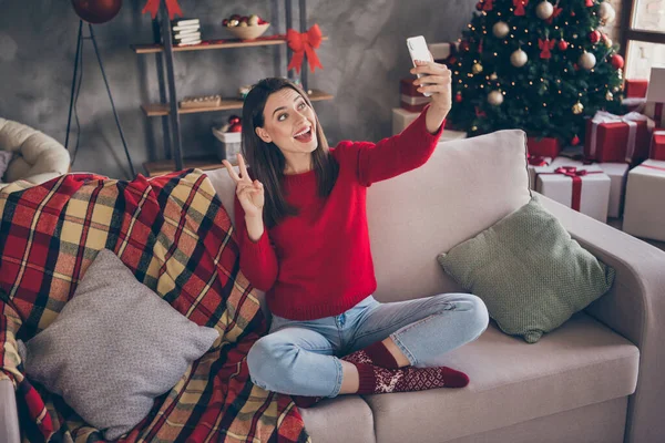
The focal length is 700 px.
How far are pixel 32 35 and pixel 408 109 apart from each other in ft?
7.56

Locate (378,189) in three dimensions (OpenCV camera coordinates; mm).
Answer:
(136, -93, 2057)

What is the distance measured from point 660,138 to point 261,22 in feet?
7.45

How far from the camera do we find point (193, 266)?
187 cm

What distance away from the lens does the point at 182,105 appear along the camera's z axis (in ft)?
13.2

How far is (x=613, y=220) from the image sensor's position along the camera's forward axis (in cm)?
363

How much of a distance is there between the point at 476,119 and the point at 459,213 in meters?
1.87

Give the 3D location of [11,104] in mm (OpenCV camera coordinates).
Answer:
(-1845, -672, 4012)

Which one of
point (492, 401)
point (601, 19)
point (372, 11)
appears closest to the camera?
point (492, 401)

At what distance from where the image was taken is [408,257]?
208 cm

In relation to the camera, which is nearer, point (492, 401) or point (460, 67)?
point (492, 401)

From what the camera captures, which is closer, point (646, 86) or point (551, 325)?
point (551, 325)

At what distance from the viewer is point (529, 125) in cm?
383

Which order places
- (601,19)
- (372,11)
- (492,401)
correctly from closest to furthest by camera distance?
(492,401) → (601,19) → (372,11)

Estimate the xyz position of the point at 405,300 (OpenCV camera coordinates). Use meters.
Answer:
(0.21, 0.23, 2.06)

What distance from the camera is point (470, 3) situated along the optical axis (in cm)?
472

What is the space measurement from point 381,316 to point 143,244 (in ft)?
2.19

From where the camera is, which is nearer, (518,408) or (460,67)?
(518,408)

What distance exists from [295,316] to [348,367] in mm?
234

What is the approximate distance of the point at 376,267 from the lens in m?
2.05

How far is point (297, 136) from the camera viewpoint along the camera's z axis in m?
1.87

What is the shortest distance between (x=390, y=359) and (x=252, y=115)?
2.48 feet

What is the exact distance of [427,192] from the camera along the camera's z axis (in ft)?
6.92
